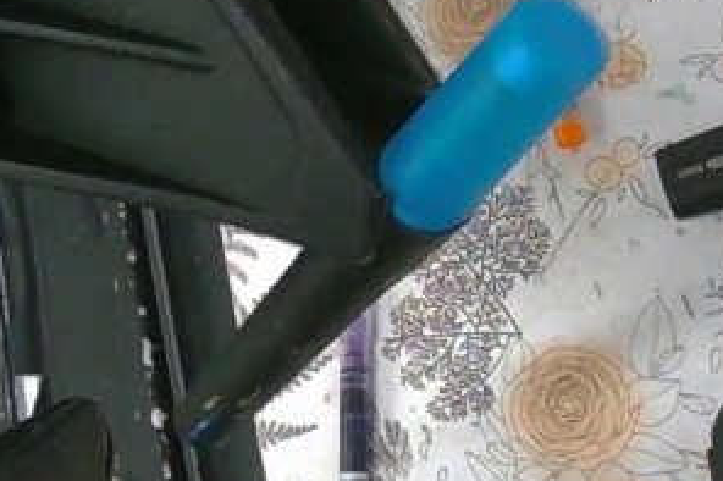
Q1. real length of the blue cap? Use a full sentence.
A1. The longest visible dimension of the blue cap is 3.8 centimeters.

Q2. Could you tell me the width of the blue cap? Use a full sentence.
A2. From the image, the width of the blue cap is estimated at 1.5 centimeters.

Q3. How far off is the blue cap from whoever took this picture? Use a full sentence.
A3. Along the camera's viewing axis, the blue cap is 13.8 centimeters out.

